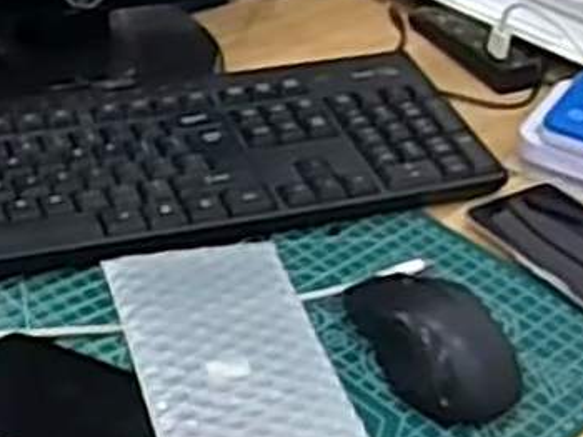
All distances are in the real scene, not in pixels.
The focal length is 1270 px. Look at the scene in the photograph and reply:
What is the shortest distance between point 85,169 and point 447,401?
240 millimetres

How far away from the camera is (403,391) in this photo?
620 millimetres

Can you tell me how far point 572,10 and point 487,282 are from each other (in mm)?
329

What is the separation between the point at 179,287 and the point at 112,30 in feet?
0.999

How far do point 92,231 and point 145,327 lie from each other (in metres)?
0.085

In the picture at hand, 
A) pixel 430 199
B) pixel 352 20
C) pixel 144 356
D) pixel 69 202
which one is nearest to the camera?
pixel 144 356

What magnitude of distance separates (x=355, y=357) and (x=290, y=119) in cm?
18.7

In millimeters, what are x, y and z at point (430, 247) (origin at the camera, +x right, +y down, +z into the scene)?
(78, 16, 718)

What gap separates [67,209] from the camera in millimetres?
678

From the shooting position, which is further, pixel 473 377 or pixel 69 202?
pixel 69 202

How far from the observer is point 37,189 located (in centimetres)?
68.6

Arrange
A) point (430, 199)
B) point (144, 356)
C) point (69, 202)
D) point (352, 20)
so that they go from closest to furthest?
point (144, 356)
point (69, 202)
point (430, 199)
point (352, 20)

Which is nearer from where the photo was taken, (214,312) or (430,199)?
(214,312)

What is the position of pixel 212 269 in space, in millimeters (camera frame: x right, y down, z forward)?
(-41, 26, 652)

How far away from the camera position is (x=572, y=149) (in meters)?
0.768

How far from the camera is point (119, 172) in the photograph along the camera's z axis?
0.708 meters

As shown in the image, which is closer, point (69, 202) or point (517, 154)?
point (69, 202)

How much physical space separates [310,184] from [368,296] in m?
0.097

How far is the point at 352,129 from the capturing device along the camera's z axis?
2.530 ft

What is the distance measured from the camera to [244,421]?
56.9cm

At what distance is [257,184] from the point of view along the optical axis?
71.8 centimetres

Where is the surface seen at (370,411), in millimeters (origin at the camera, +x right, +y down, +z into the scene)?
(37, 90, 608)

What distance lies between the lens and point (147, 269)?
2.118 feet
